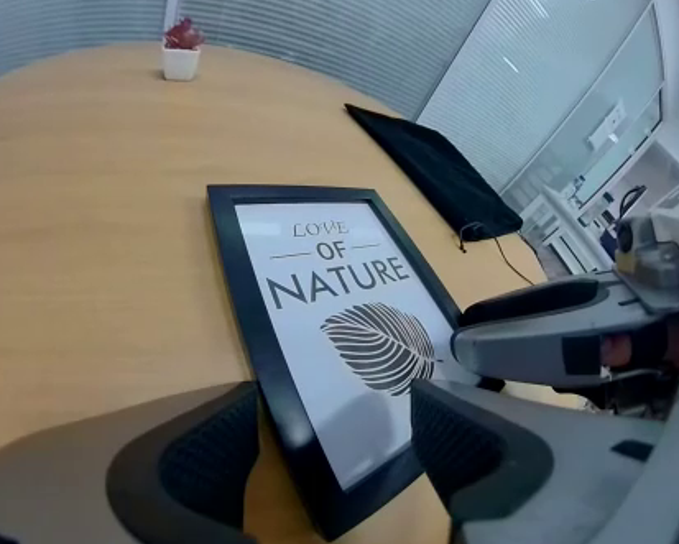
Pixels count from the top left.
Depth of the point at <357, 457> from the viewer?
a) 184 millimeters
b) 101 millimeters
b
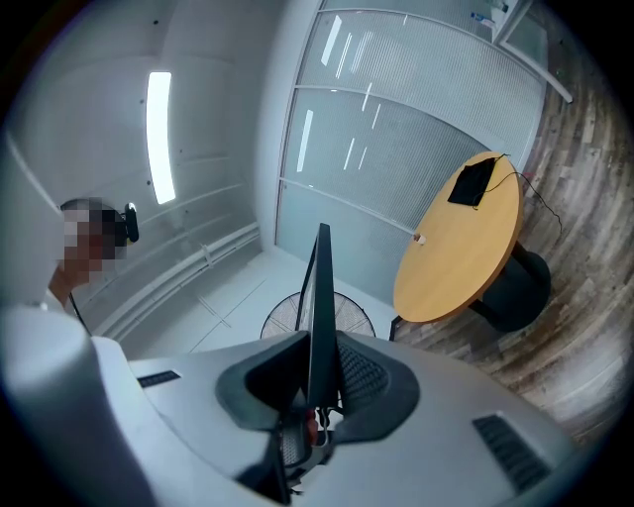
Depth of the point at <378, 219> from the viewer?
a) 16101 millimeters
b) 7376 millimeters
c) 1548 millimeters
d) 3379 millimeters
c
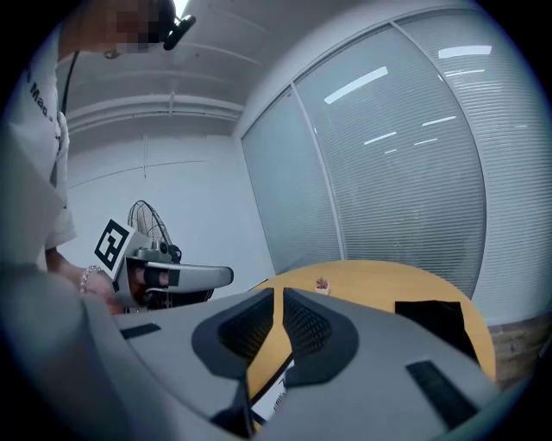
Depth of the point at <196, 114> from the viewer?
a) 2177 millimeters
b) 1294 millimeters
b
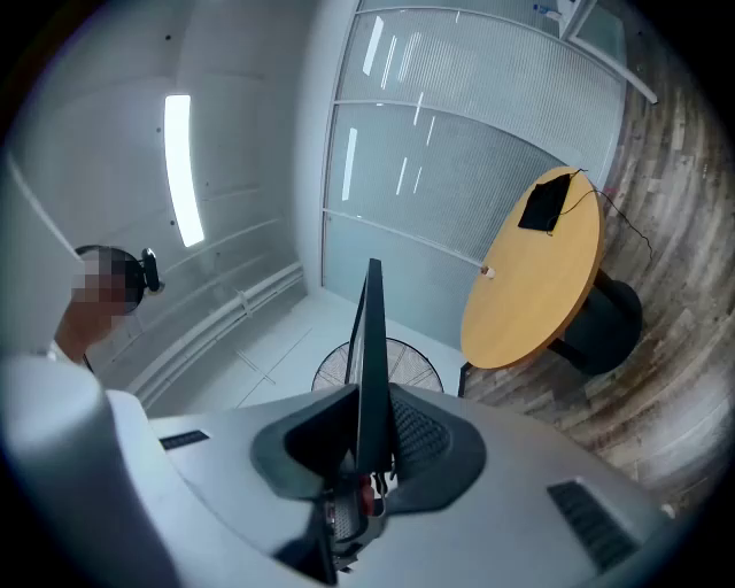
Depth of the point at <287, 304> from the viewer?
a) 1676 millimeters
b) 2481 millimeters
b
